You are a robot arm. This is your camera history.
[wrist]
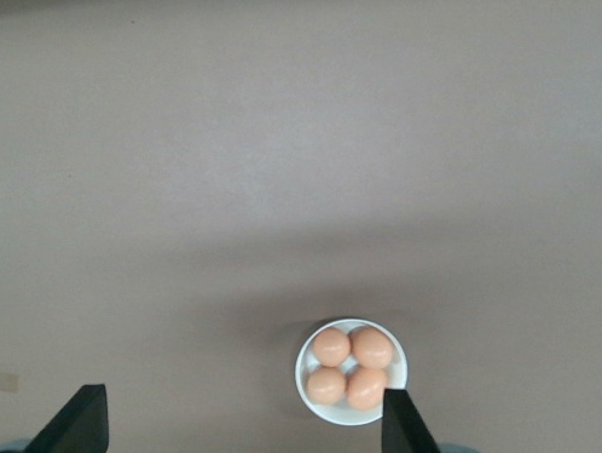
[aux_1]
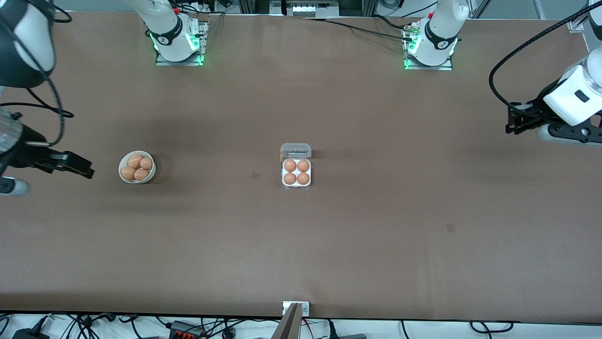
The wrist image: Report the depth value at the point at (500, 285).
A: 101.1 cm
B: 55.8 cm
B

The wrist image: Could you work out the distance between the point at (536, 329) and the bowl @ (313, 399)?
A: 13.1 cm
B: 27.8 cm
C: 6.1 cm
B

